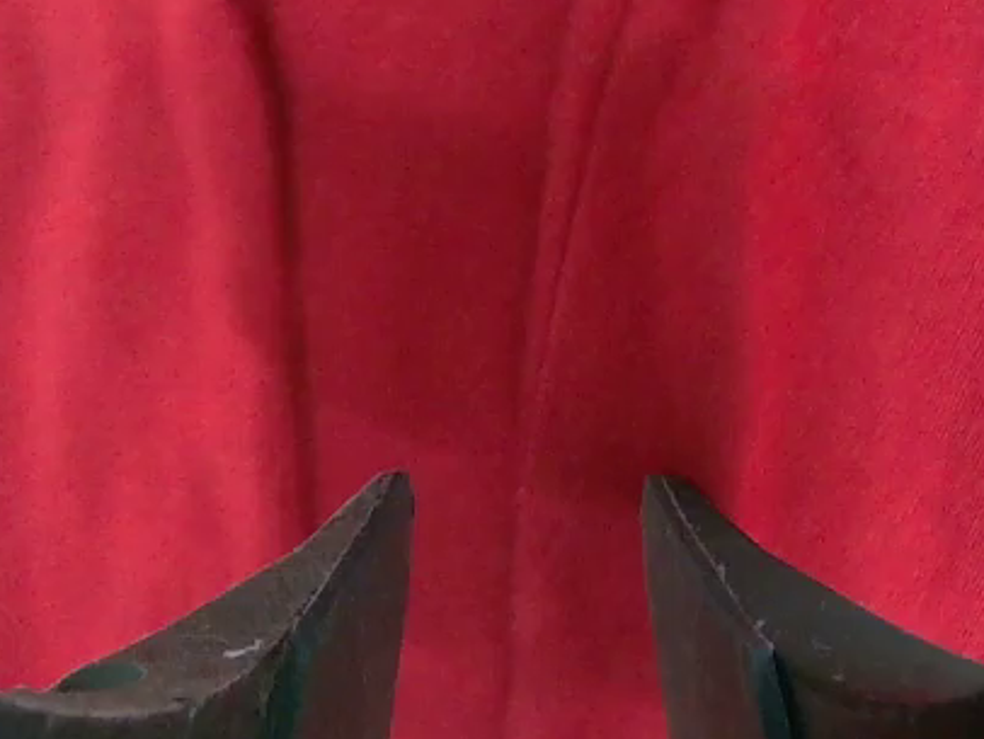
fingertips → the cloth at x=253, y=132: 73 millimeters
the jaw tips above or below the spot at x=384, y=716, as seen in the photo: above
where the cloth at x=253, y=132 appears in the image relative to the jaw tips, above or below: above
